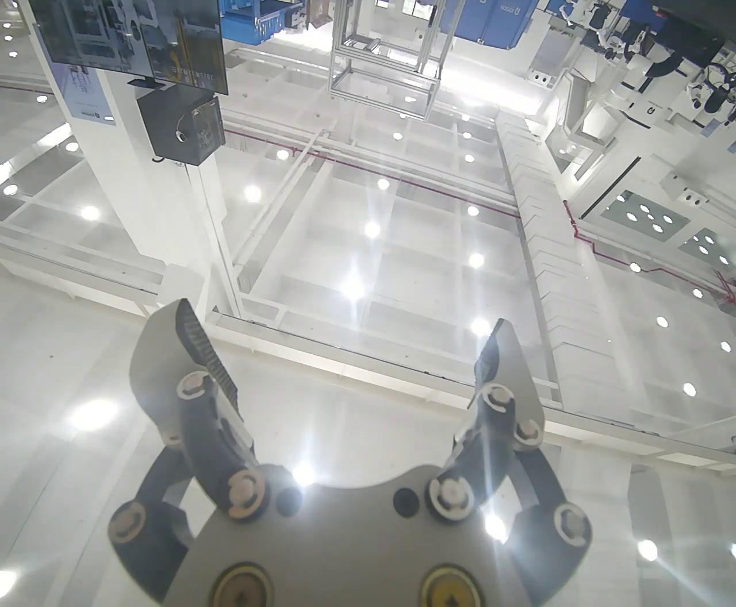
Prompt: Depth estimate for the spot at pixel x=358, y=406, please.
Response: About 2.80 meters from the camera.

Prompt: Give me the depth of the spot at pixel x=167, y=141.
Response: 1.26 meters, roughly.

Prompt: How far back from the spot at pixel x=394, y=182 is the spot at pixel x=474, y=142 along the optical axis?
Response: It's 1.34 meters farther away.

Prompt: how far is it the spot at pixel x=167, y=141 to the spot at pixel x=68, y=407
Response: 2.59 meters

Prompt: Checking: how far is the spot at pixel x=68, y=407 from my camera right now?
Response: Looks like 2.28 meters.

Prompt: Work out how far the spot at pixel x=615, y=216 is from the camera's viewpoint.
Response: Its depth is about 4.79 meters.

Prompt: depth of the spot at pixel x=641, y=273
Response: It's about 4.49 meters away.

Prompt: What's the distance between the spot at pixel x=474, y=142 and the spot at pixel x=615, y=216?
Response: Close to 3.11 meters.

